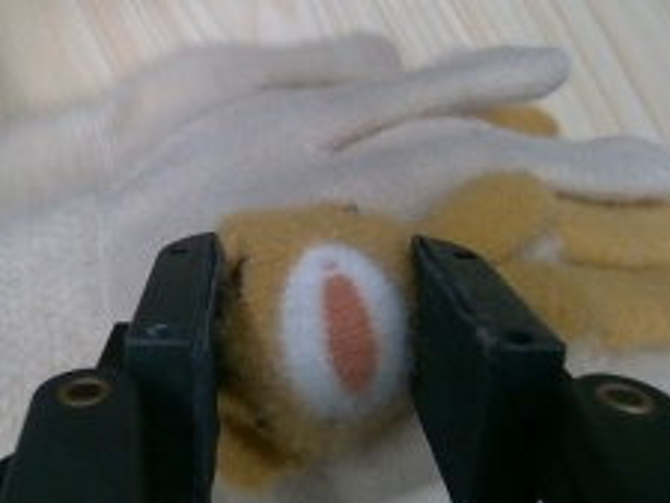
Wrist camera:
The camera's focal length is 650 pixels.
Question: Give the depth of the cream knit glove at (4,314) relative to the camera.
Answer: Roughly 4.6 in from the viewpoint.

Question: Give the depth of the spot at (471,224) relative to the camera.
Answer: Roughly 4.0 in from the viewpoint.

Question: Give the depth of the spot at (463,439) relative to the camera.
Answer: Roughly 3.0 in from the viewpoint.

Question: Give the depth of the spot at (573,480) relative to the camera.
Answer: Roughly 2.6 in from the viewpoint.

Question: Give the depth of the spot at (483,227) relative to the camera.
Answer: Roughly 4.0 in from the viewpoint.

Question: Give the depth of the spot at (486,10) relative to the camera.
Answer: Roughly 10.0 in from the viewpoint.

